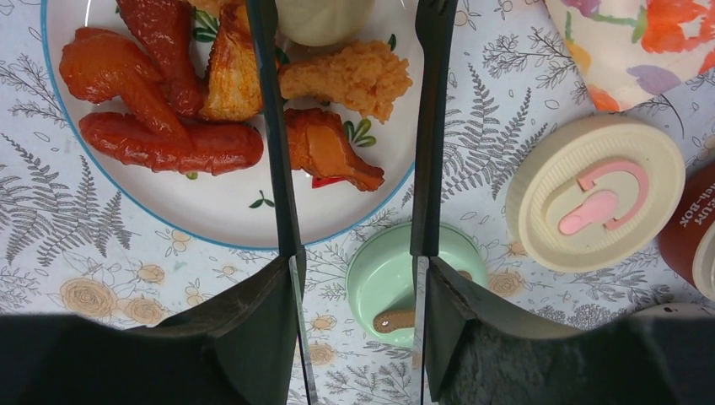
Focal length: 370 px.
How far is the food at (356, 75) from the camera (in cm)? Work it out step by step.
Actual size ≈ 5.7 cm
Edges: (301, 61), (408, 88)
Size in pixels = √((408 − 301)² + (88 − 61)²) = 110 px
Depth = focal length × actual size ÷ size in pixels = 370 × 5.7 ÷ 110 = 19.2 cm
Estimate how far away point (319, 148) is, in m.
0.20
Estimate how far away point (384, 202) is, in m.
0.23
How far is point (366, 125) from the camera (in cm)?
22.4
